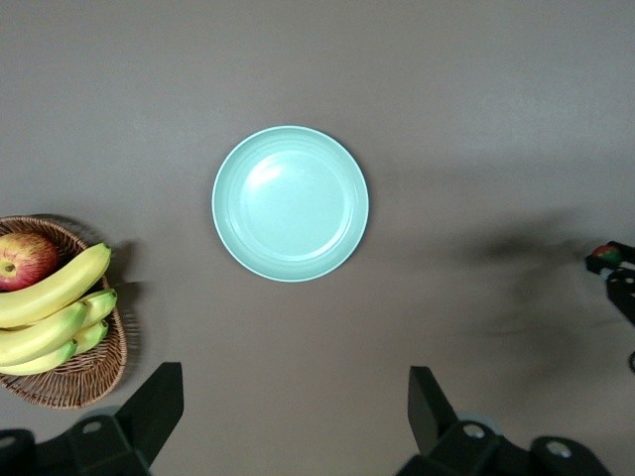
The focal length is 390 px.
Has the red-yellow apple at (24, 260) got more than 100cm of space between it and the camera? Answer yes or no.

no

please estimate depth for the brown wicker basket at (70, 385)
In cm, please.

55.5

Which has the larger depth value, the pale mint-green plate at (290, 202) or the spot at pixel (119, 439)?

pale mint-green plate at (290, 202)

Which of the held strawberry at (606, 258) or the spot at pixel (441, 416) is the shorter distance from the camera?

spot at pixel (441, 416)

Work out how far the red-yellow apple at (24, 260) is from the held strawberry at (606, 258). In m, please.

0.695

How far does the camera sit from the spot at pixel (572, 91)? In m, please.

0.477

